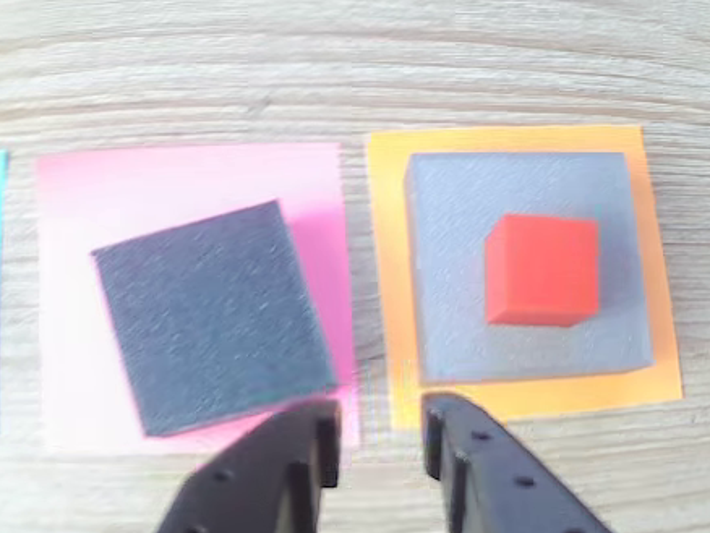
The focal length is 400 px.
how far is it the spot at pixel (608, 112) to the spot at pixel (558, 115)
A: 3.3 centimetres B: 1.3 centimetres C: 2.1 centimetres
A
depth of the spot at pixel (608, 112)
A: 46.0 centimetres B: 25.6 centimetres
B
depth from camera for the spot at pixel (415, 128)
A: 24.6 centimetres B: 12.0 centimetres C: 50.4 centimetres D: 5.9 centimetres
A
How far do you reckon the spot at pixel (415, 128) is from the spot at pixel (574, 140)?
A: 34.5 centimetres B: 18.8 centimetres C: 10.2 centimetres
C
What's the range from the camera to the spot at pixel (574, 140)?
A: 25.4 centimetres B: 2.9 centimetres C: 12.4 centimetres D: 6.0 centimetres
A
The spot at pixel (391, 174) closer than 16 centimetres to the lens?
A: No B: Yes
A
What's the depth to the spot at pixel (558, 115)?
A: 82.4 centimetres B: 25.4 centimetres C: 45.8 centimetres D: 148.4 centimetres
B
